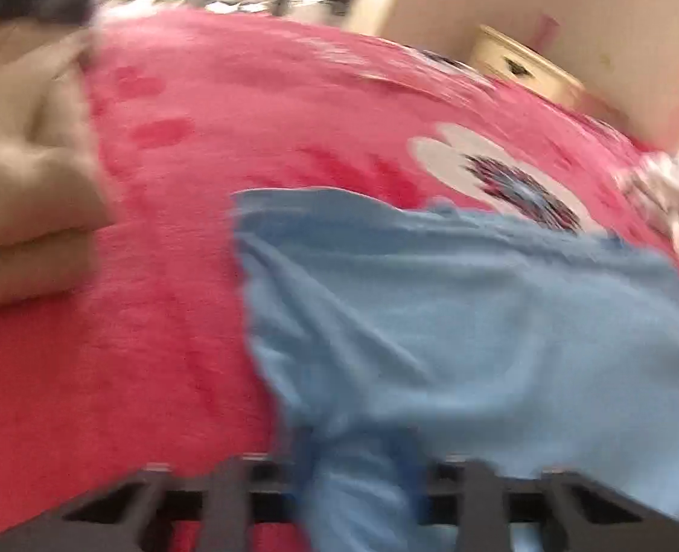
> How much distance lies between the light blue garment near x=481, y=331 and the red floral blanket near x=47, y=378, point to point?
19.3 cm.
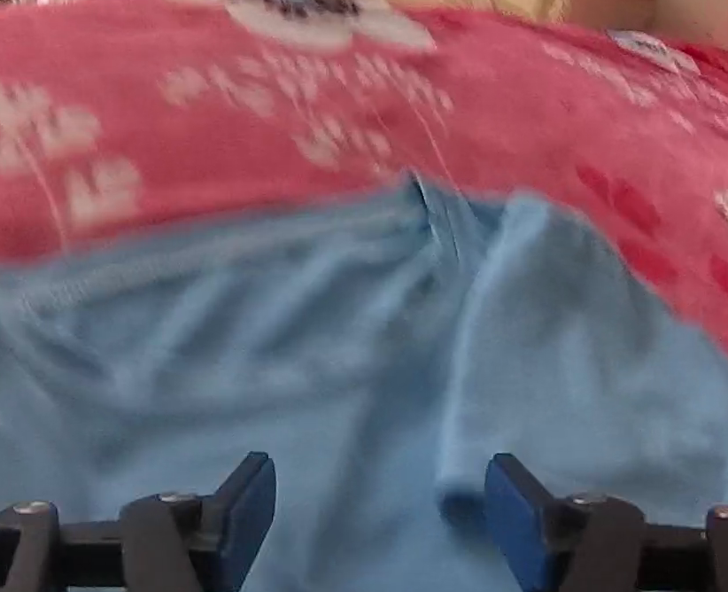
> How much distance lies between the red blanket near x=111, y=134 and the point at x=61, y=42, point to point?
11.7 cm.
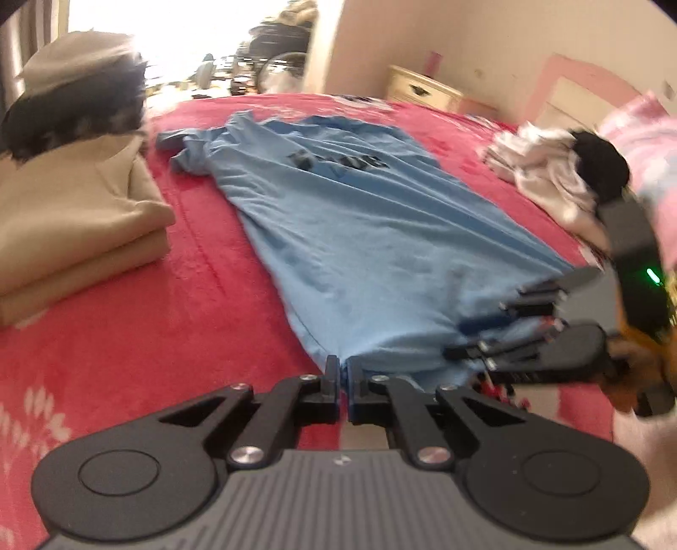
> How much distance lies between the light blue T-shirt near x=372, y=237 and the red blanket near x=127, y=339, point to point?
26.4 cm.
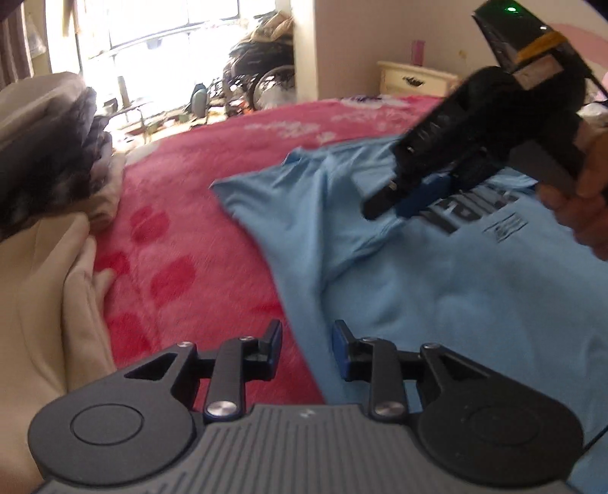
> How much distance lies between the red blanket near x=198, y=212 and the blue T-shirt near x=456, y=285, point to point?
25.7 cm.
